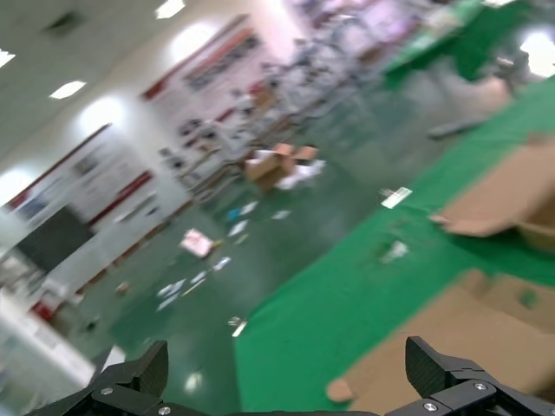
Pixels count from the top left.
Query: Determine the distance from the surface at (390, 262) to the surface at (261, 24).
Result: 8.56 meters.
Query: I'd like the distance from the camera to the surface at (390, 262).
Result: 0.71 meters.
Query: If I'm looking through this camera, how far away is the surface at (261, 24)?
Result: 8.01 meters.
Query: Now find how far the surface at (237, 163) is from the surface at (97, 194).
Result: 3.41 meters.
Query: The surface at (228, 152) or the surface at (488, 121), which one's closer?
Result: The surface at (488, 121).
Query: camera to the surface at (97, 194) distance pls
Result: 8.06 meters.
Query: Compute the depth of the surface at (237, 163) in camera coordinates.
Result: 8.11 meters.
